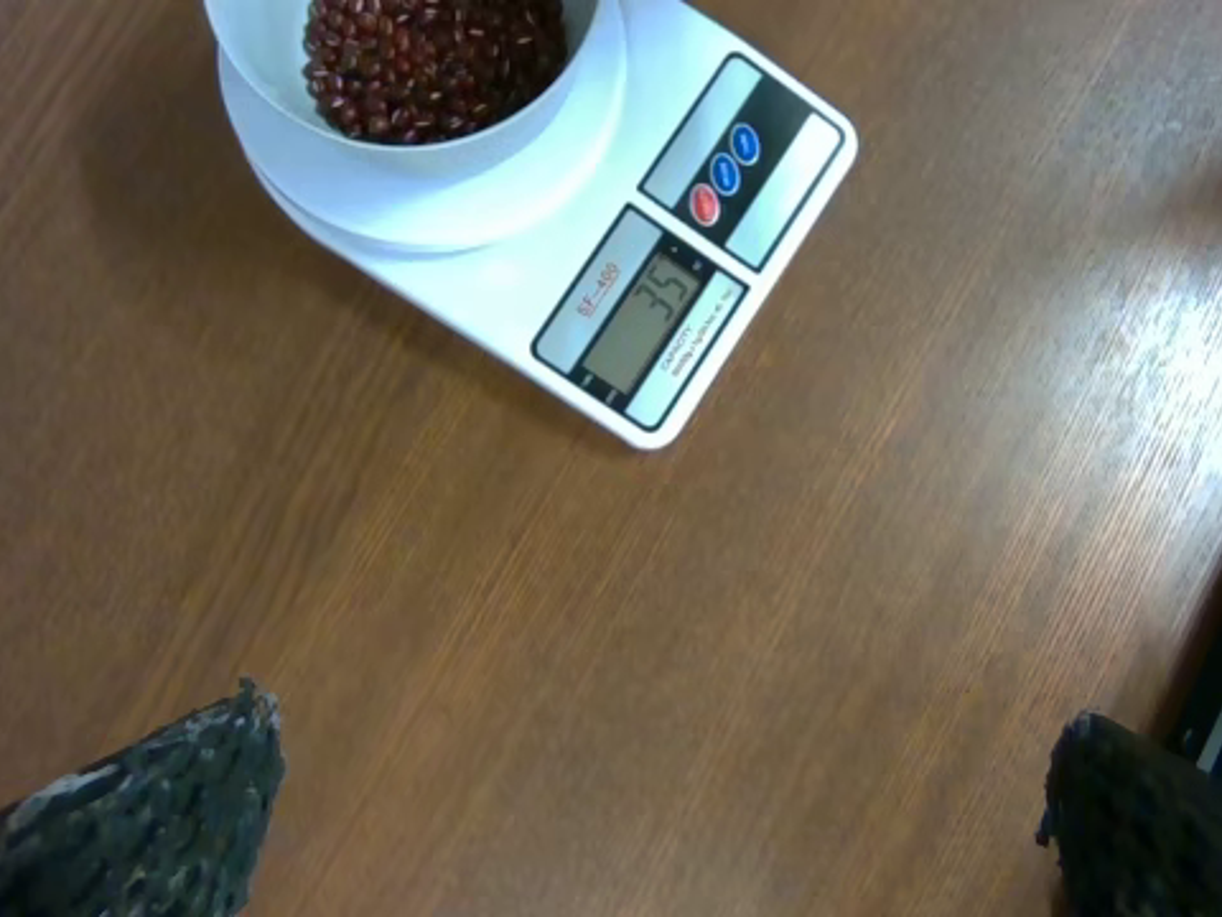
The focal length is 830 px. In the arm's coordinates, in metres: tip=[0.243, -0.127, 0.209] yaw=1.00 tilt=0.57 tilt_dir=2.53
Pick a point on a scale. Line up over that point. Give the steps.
Scale: at (594, 255)
Going straight down, the gripper lands at: (659, 616)
Gap right in the picture: about -0.026 m
Gap up in the picture: about 0.133 m
Picture right, in the arm's axes = (cos(yaw), sin(yaw)) = (cos(1.00), sin(1.00)) = (0.540, 0.841)
Picture up, in the arm's axes = (-sin(yaw), cos(yaw)) = (-0.841, 0.540)
Move = gap right * picture right + gap up * picture up = -0.026 * (0.540, 0.841) + 0.133 * (-0.841, 0.540) = (-0.126, 0.050) m
Target = tip + move = (0.243, -0.127) + (-0.126, 0.050) = (0.117, -0.077) m
Distance to move = sqrt((-0.126)^2 + 0.050^2) = 0.136 m
Lined up before moving (within 0.02 m)? 0.136 >= 0.02, so no
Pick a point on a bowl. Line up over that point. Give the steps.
Bowl: at (278, 85)
Going straight down, the gripper lands at: (659, 616)
Gap right in the picture: about -0.124 m
Gap up in the picture: about 0.170 m
Picture right, in the arm's axes = (cos(yaw), sin(yaw)) = (cos(1.00), sin(1.00)) = (0.540, 0.841)
Picture up, in the arm's axes = (-sin(yaw), cos(yaw)) = (-0.841, 0.540)
Move = gap right * picture right + gap up * picture up = -0.124 * (0.540, 0.841) + 0.170 * (-0.841, 0.540) = (-0.210, -0.012) m
Target = tip + move = (0.243, -0.127) + (-0.210, -0.012) = (0.033, -0.139) m
Distance to move = sqrt((-0.210)^2 + (-0.012)^2) = 0.210 m
Lined up before moving (within 0.02 m)? 0.210 >= 0.02, so no
